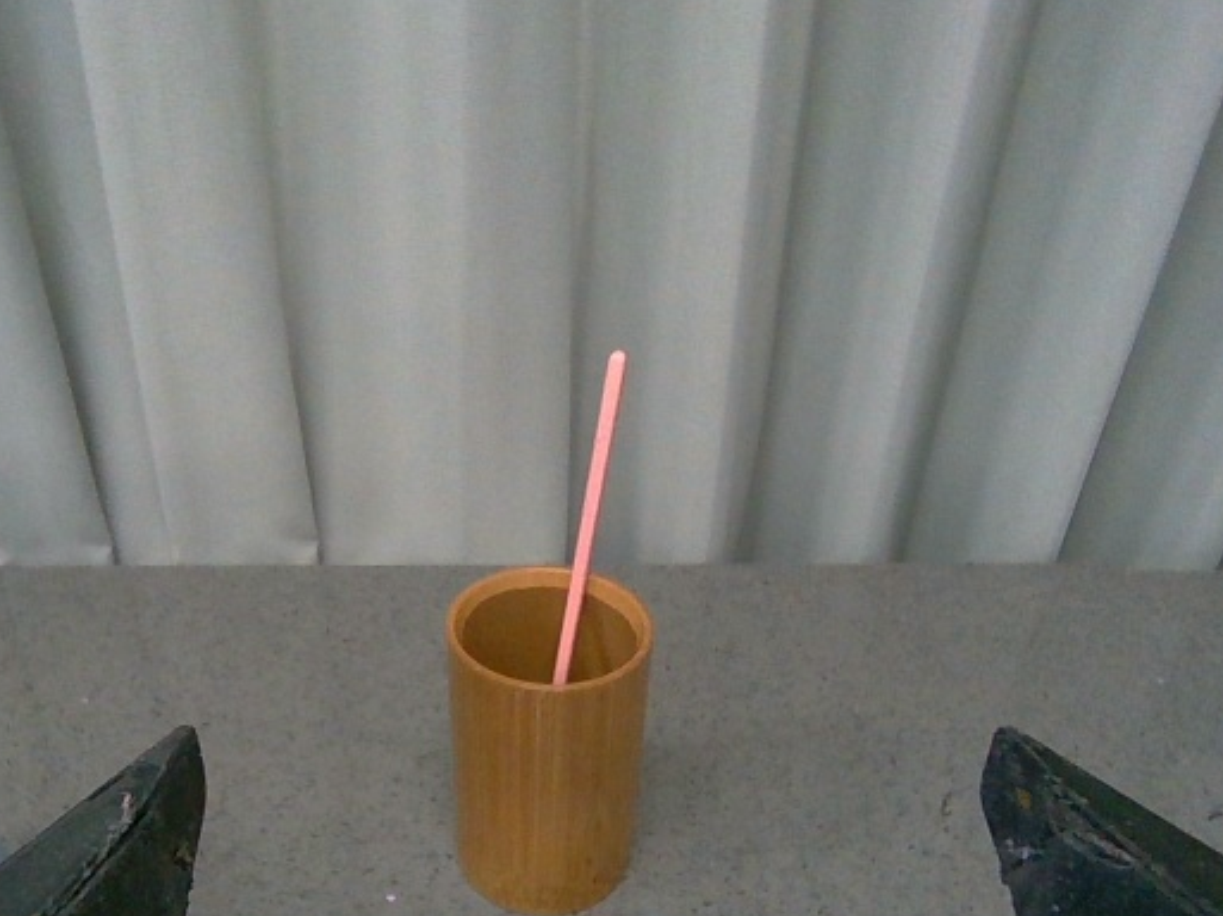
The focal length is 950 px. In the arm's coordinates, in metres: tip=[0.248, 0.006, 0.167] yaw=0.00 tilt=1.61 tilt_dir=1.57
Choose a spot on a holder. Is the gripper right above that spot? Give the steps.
Holder: pixel (549, 778)
Spot straight below the gripper: below the picture
Error right in the picture ≈ 0.007 m
Error up in the picture ≈ 0.204 m
Picture right, in the arm's axes = (cos(yaw), sin(yaw)) = (cos(0.00), sin(0.00)) = (1.000, 0.000)
Picture up, in the arm's axes = (-sin(yaw), cos(yaw)) = (0.000, 1.000)
Move = error right × picture right + error up × picture up = 0.007 × (1.000, 0.000) + 0.204 × (0.000, 1.000) = (0.007, 0.204) m
Goal = tip + move = (0.248, 0.006) + (0.007, 0.204) = (0.255, 0.210) m
Distance to move = √(0.007² + 0.204²) = 0.204 m
Lined up (within 0.02 m)? 0.204 ≥ 0.02, so no
